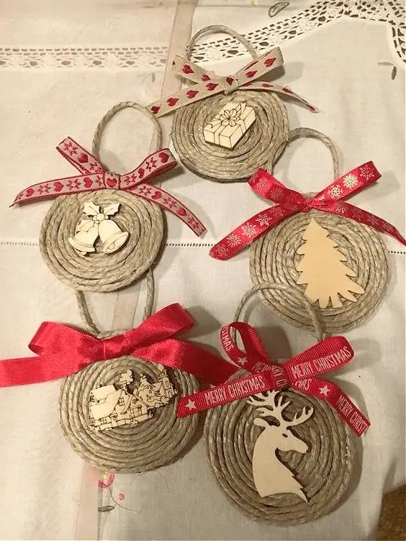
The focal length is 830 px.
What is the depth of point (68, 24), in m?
0.619
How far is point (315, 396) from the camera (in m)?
0.453
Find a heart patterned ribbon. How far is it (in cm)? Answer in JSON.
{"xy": [113, 182], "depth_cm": 52.5}
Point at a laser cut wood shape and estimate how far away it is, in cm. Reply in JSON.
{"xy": [276, 441], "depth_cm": 45.1}
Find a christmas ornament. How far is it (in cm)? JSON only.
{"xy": [281, 426], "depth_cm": 45.4}
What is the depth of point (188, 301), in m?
0.505
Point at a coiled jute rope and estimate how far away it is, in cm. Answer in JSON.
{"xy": [305, 467], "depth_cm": 45.0}
